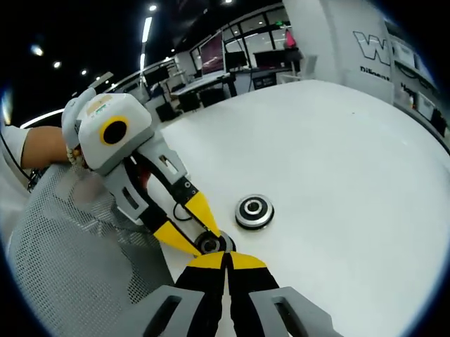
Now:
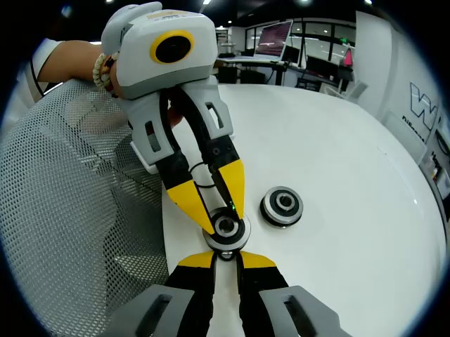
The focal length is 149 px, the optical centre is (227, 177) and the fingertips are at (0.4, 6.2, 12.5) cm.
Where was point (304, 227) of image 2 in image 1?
[281, 221]
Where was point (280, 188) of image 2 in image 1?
[246, 197]
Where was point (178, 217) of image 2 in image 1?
[174, 252]
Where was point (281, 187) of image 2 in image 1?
[246, 196]
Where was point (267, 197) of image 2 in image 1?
[237, 210]
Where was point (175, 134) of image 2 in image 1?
[149, 188]
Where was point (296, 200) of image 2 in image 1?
[263, 202]
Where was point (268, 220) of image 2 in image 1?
[245, 228]
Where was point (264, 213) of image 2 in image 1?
[239, 224]
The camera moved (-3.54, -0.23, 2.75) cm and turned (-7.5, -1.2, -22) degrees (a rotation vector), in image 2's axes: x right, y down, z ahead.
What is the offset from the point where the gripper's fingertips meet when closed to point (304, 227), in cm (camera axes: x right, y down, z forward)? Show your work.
Match in image 1: (281, 221)
Lens distortion: too large to triangulate
Depth by eye ≈ 13.4 cm
Right of the camera ≈ 8.1 cm
Down from the camera ≈ 5.2 cm
Offset = (right, down, depth) - fingertips = (8.1, 5.2, 13.4) - (0.4, 6.2, 12.5) = (7.7, -1.0, 0.9) cm
Would the fingertips close on that exact spot? no
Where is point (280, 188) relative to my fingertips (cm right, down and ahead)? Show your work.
Match in image 1: (246, 197)
Lens distortion: too large to triangulate
Depth by eye ≈ 14.5 cm
Right of the camera ≈ 5.5 cm
Down from the camera ≈ 1.1 cm
Offset = (right, down, depth) - fingertips = (5.5, 1.1, 14.5) - (0.4, 6.2, 12.5) = (5.1, -5.1, 2.0) cm
Would the fingertips close on that exact spot? no
